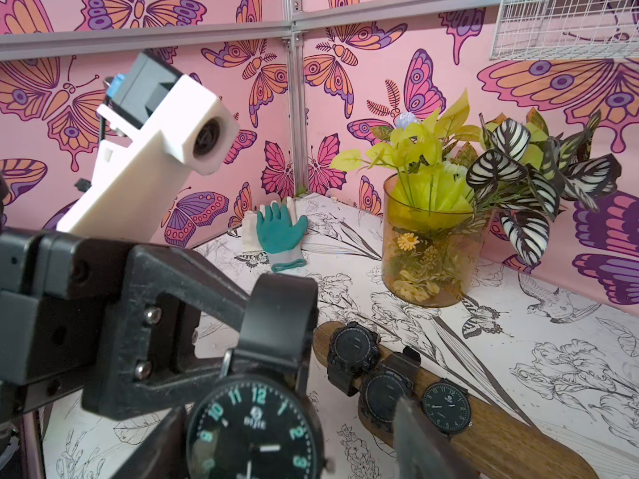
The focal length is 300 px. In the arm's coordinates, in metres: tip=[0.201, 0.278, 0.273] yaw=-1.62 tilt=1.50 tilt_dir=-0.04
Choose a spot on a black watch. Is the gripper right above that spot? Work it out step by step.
Black watch: pixel (255, 445)
Spot straight below the gripper: (293, 421)
Offset right in the image ≈ -0.008 m
Offset up in the image ≈ -0.015 m
Image right, in the arm's axes = (cos(yaw), sin(yaw)) = (cos(-1.62), sin(-1.62)) = (-0.049, -0.999)
Image up, in the arm's axes = (-sin(yaw), cos(yaw)) = (0.999, -0.049)
Move = offset right × image right + offset up × image up = -0.008 × (-0.049, -0.999) + (-0.015) × (0.999, -0.049) = (-0.015, 0.009) m
New position = tip + move = (0.201, 0.278) + (-0.015, 0.009) = (0.186, 0.287) m
Length of the move = √((-0.015)² + 0.009²) = 0.017 m
Lined up (within 0.02 m)? 0.017 < 0.02, so yes
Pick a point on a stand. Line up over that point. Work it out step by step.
Stand: pixel (521, 450)
Spot straight below the gripper: (293, 421)
Offset right in the image ≈ 0.169 m
Offset up in the image ≈ 0.078 m (measured in the arm's xy plane; from this camera angle, the point appears below the landing spot)
Image right, in the arm's axes = (cos(yaw), sin(yaw)) = (cos(-1.62), sin(-1.62)) = (-0.049, -0.999)
Image up, in the arm's axes = (-sin(yaw), cos(yaw)) = (0.999, -0.049)
Move = offset right × image right + offset up × image up = 0.169 × (-0.049, -0.999) + 0.078 × (0.999, -0.049) = (0.070, -0.173) m
New position = tip + move = (0.201, 0.278) + (0.070, -0.173) = (0.271, 0.105) m
Length of the move = √(0.070² + (-0.173)²) = 0.187 m
Already lined up (within 0.02 m)? 0.187 ≥ 0.02, so no
